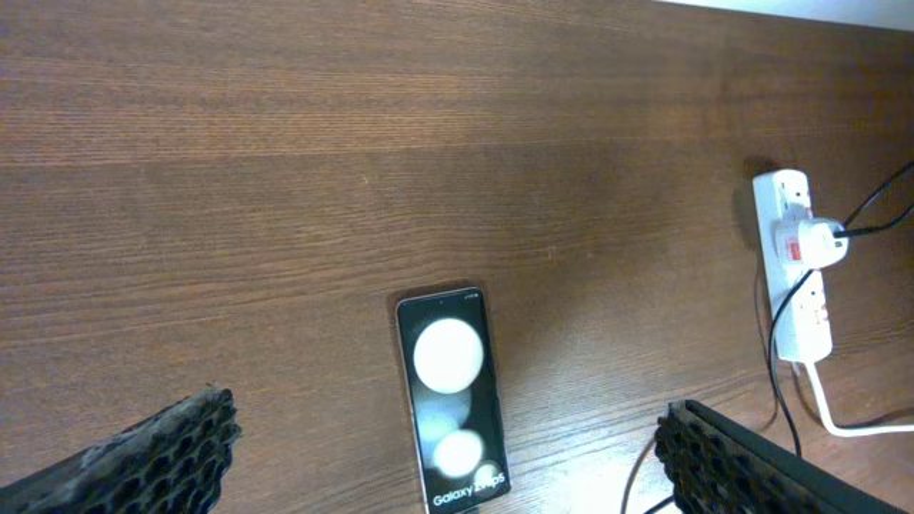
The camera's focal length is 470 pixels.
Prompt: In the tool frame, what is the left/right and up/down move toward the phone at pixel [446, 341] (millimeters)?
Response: 8 to the left, then 140 down

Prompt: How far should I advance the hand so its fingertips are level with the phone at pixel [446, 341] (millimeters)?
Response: 217

